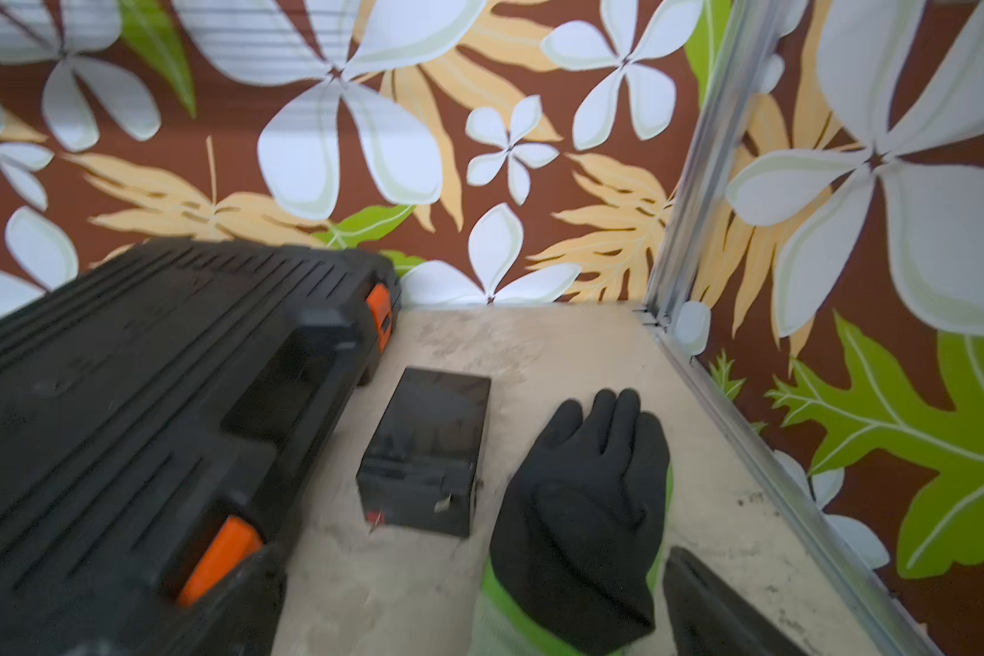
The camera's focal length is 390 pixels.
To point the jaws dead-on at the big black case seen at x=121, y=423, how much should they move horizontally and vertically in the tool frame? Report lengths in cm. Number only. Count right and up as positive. -19.2, -4.4
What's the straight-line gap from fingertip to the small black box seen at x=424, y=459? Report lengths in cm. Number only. 14.4
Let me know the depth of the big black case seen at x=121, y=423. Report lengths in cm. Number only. 21.7
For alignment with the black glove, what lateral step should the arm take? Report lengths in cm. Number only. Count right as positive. 7.2
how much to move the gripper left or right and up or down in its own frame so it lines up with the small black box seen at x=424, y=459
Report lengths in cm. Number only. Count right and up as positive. -2.6, -7.4
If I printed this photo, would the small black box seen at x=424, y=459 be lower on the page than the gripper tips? no
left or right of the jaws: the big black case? left
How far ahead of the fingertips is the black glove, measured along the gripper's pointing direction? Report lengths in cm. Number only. 10.9
